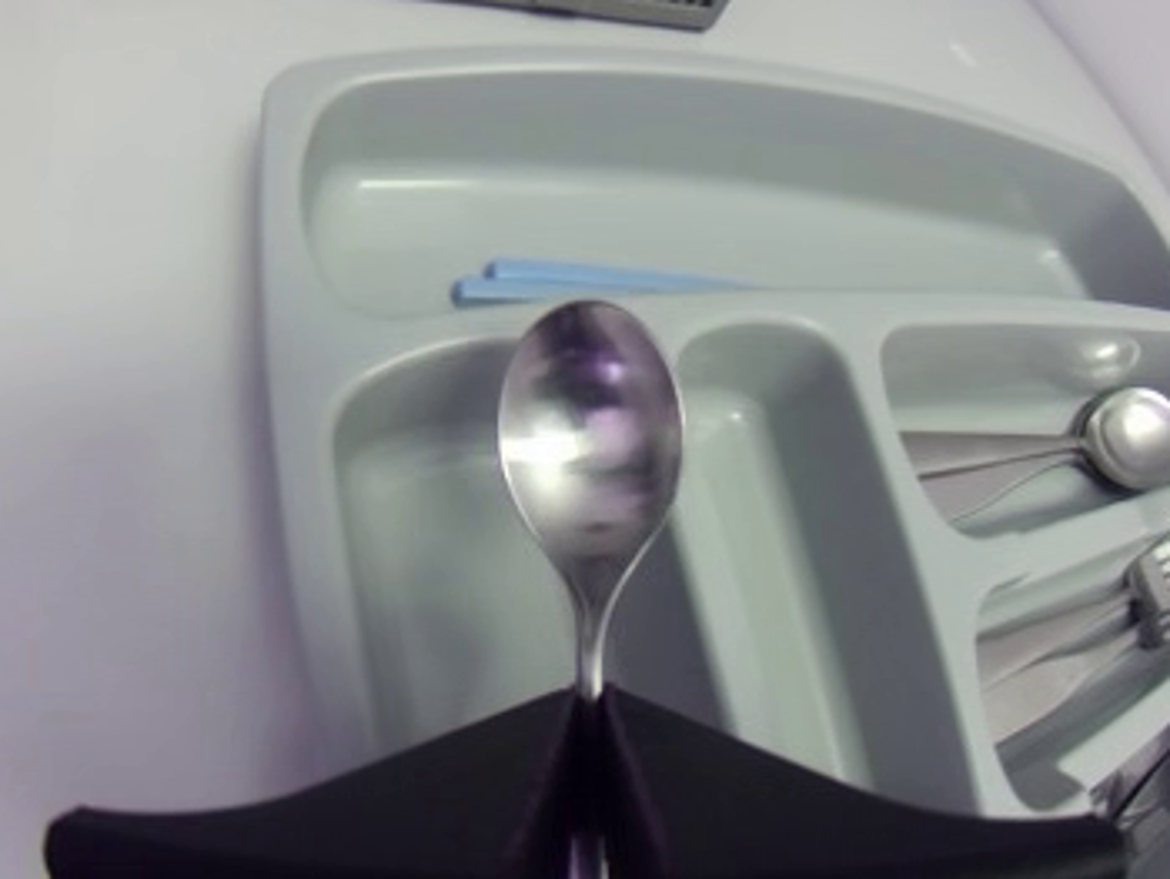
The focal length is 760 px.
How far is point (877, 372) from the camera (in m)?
0.160
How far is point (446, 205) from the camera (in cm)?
18.9
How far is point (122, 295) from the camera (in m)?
0.153
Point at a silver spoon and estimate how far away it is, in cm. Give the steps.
Position in the image: (586, 422)
Edges: (526, 520), (679, 469)
Apparent span = √((679 - 526)² + (520 - 469)²) = 161 px
True span ≈ 2.2 cm
Distance from the camera = focal length · true span / apparent span = 760 · 2.2 / 161 = 10.4 cm
